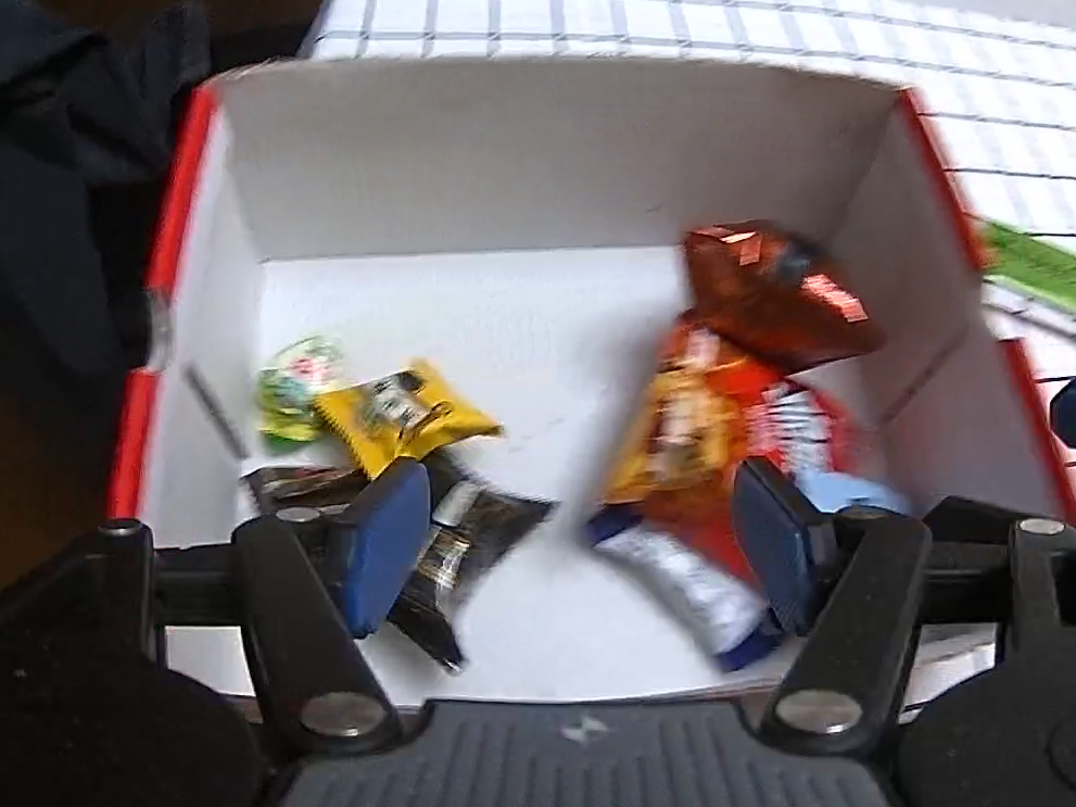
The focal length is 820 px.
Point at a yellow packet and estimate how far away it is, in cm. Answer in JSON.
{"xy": [407, 416], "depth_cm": 28.4}
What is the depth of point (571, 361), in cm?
34.3
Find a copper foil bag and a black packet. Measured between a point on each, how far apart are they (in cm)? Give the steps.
Copper foil bag: pixel (771, 297), depth ≈ 29.1 cm
Black packet: pixel (472, 536), depth ≈ 26.1 cm
Offset across the image ≈ 13.1 cm
Depth offset = 29.1 − 26.1 = 3.0 cm
Total distance = √(offset across the image² + depth offset²) = √(13.1² + 3.0²) = 13.4 cm
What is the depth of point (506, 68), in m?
0.292
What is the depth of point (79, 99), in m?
0.656
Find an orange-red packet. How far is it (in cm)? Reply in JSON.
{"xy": [690, 416], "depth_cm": 27.0}
